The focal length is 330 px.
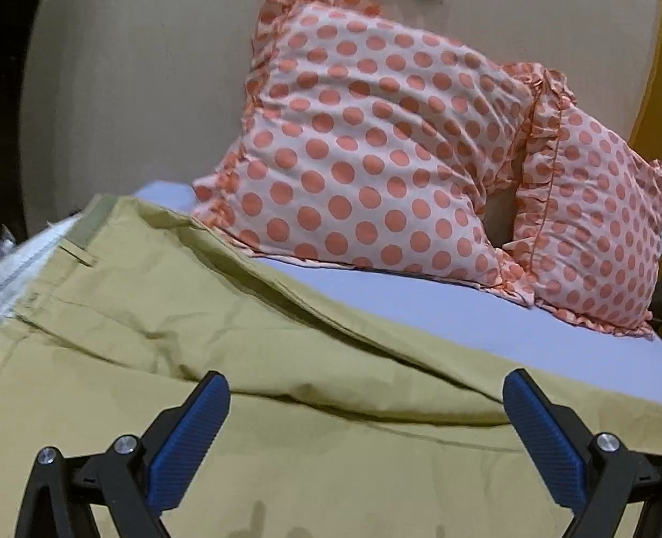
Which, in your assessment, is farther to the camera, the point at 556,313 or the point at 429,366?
the point at 556,313

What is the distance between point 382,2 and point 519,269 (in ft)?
1.669

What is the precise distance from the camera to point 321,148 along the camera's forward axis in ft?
1.267

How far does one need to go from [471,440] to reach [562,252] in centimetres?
38.0

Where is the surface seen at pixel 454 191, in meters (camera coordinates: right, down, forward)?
(0.176, -0.115, 0.446)

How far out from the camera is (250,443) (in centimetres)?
18.5

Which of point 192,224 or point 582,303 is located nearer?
point 192,224

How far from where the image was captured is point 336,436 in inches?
8.17

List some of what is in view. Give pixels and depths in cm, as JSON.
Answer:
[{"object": "pants", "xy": [315, 490], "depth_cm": 17.2}, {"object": "pale blue bed sheet", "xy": [476, 315], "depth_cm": 39.0}]

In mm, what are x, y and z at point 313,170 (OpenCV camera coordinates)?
(-23, -118, 384)

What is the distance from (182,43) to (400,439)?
659 millimetres

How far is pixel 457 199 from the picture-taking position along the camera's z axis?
0.443m

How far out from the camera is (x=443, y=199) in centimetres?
42.9

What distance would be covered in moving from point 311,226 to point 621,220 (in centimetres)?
51.6

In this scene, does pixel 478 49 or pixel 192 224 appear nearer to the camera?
pixel 192 224

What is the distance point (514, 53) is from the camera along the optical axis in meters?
0.430

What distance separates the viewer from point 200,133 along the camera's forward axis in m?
0.517

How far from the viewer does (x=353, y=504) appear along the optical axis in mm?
167
